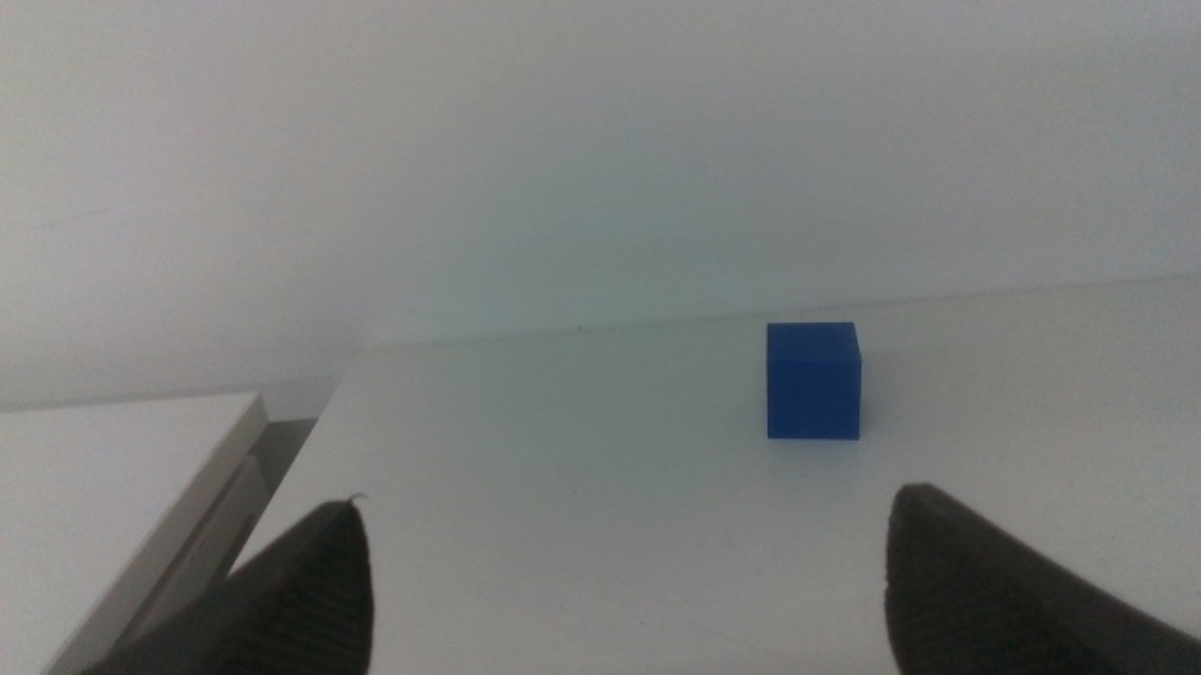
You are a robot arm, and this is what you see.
Question: Planning a pinch grasp on the blue cube: how wide is it?
Answer: 5.0 cm or so.

